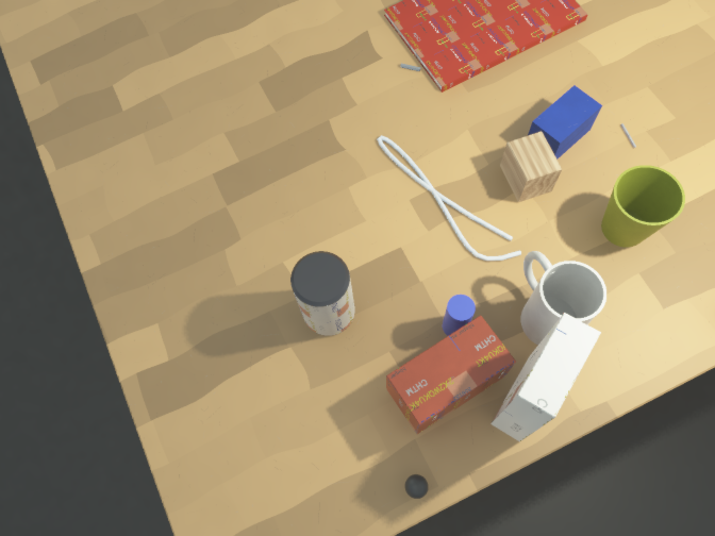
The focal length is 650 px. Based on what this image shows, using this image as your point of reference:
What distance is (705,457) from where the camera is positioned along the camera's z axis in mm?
1408

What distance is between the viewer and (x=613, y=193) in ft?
2.561

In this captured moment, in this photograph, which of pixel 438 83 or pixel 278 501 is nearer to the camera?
pixel 278 501

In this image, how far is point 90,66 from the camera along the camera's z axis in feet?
3.280

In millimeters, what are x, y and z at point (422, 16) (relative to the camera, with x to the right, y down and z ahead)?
(98, -377, 988)

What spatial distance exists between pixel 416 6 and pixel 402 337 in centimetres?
51.5

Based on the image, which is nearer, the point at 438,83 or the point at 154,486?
the point at 438,83

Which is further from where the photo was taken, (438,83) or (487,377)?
(438,83)

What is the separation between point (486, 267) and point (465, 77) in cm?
29.1

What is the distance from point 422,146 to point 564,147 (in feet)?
0.610

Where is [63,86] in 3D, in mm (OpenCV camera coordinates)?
(-454, -280, 988)

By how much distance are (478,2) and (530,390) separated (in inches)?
25.07

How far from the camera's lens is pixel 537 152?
0.837 m

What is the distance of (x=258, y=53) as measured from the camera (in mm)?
993

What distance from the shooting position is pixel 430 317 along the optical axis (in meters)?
0.824

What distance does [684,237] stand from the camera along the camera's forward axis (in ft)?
2.786

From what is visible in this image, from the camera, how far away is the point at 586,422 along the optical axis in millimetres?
769
